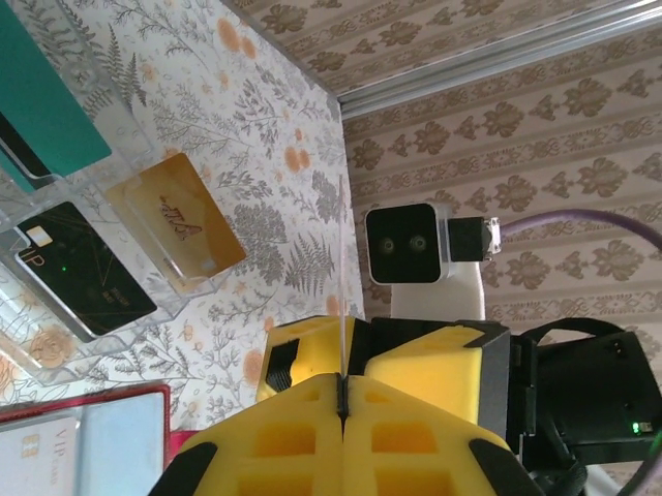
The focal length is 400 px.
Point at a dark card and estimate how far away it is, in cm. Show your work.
Position in the image: (72, 262)
Edges: (33, 217), (123, 325)
Span in pixels = sqrt((123 - 33)^2 + (325 - 217)^2) = 141 px
True span ≈ 8.3 cm
Depth = focal length * true span / span in pixels = 400 * 8.3 / 141 = 23.5 cm
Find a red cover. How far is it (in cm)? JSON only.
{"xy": [19, 412], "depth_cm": 24.4}
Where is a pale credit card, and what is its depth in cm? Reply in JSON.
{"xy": [37, 454], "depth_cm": 24.1}
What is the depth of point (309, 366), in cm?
15.6
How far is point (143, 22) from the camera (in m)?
0.38
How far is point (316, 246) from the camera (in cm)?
62.8
